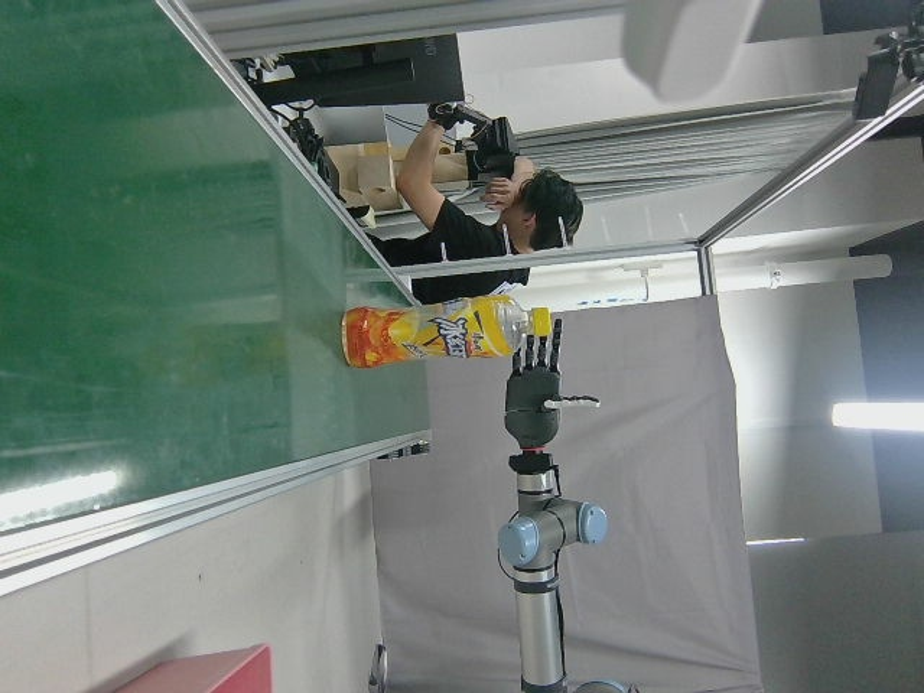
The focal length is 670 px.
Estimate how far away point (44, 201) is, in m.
0.239
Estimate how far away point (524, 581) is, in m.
1.180
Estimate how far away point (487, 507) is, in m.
1.671
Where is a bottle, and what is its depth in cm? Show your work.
Location: (485, 325)
Endpoints: (444, 304), (449, 356)
Size in the image = sqrt((449 - 444)^2 + (356 - 304)^2) = 52 px
Physical size ≈ 5.7 cm
Depth = focal length * physical size / size in the image = 670 * 5.7 / 52 = 73.4 cm
